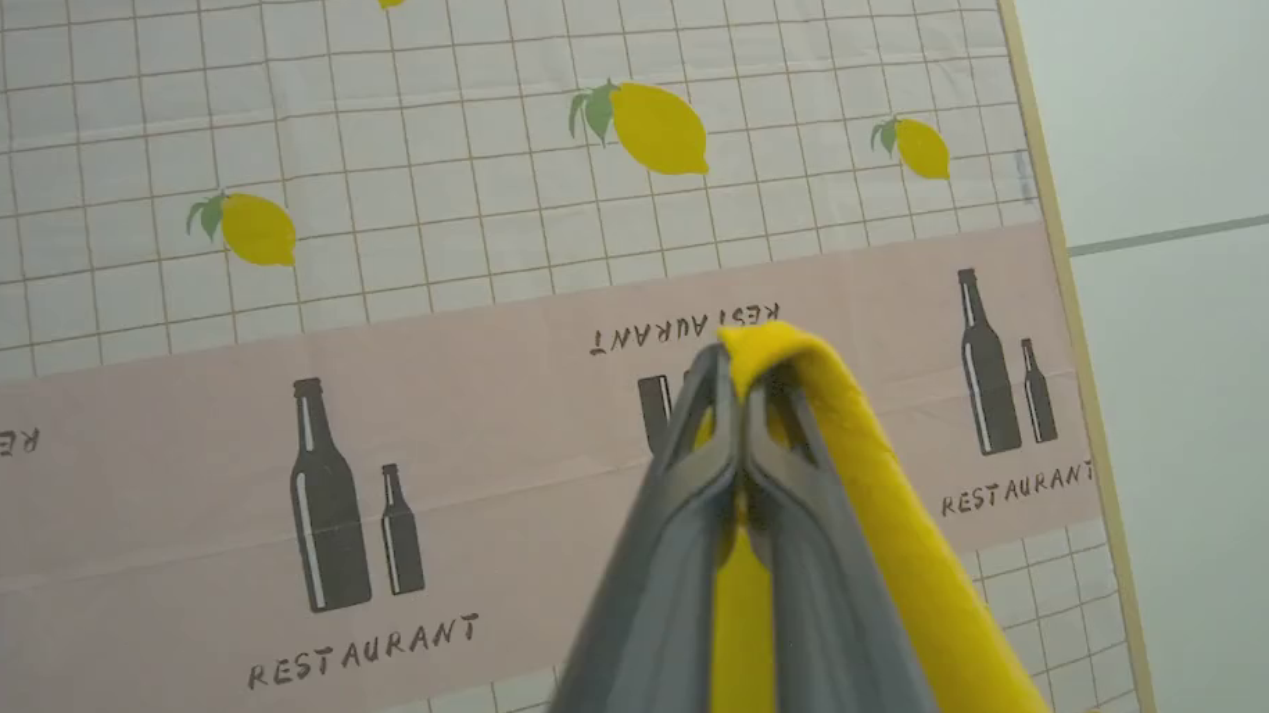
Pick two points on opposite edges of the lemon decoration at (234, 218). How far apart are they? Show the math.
True span ≈ 7.7 cm
Opposite edges: (201, 202), (293, 248)
Apparent span = √((293 - 201)² + (248 - 202)²) = 103 px
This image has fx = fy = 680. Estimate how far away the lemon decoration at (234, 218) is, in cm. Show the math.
Distance = focal length · true span / apparent span = 680 · 7.7 / 103 = 50.8 cm
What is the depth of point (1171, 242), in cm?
93.5
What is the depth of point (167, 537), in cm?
48.6
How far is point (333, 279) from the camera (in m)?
0.531
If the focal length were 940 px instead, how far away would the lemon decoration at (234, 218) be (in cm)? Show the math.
Distance = focal length · true span / apparent span = 940 · 7.7 / 103 = 70.3 cm
